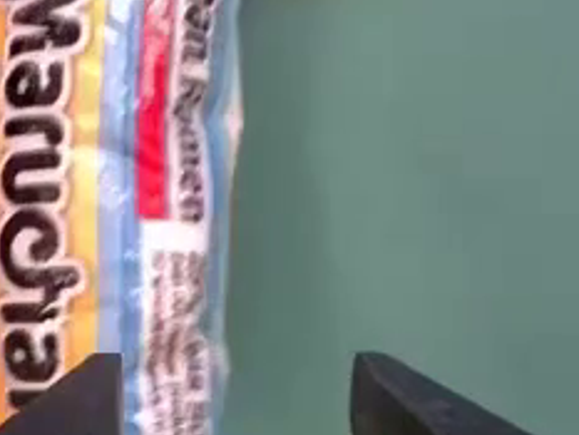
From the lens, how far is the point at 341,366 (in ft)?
0.551

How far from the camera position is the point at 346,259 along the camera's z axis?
17.1cm

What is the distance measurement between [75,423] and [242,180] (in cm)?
10.7

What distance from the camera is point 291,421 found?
0.170 metres

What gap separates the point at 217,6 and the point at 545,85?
0.063 metres

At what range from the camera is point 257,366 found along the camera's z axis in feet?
0.574

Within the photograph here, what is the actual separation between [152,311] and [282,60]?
0.074 m

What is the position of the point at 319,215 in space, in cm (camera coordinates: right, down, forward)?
(0.6, 0.0, 17.4)

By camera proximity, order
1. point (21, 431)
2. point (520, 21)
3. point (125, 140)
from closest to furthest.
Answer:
1. point (21, 431)
2. point (125, 140)
3. point (520, 21)

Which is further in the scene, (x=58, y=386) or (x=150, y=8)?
(x=150, y=8)

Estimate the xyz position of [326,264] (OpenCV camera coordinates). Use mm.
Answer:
(7, 10, 172)

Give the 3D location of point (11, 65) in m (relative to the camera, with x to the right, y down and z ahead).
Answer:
(-0.051, -0.028, 0.145)

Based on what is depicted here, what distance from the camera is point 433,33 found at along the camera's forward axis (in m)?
0.170

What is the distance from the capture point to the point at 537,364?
154 mm

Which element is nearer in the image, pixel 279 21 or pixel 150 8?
pixel 150 8

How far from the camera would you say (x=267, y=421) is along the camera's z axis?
0.172 metres

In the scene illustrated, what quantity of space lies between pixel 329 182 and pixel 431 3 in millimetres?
41

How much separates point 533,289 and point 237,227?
62 millimetres

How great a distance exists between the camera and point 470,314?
0.160 m

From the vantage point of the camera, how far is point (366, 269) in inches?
6.65

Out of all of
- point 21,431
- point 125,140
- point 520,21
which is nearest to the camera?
point 21,431

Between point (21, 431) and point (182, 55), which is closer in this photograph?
point (21, 431)

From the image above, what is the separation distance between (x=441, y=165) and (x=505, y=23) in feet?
0.097
